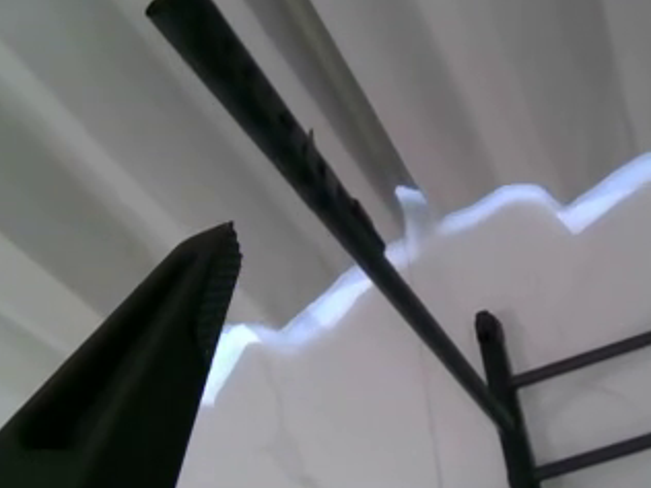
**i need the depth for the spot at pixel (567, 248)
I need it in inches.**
39.5

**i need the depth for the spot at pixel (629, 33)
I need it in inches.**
36.3

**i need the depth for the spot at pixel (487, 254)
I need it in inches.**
41.9

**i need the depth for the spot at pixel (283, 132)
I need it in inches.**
19.1

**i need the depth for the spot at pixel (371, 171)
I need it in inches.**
44.4

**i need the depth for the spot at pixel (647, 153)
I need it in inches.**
40.9

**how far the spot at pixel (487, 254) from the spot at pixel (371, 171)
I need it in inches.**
9.3

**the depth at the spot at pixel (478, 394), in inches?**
30.2

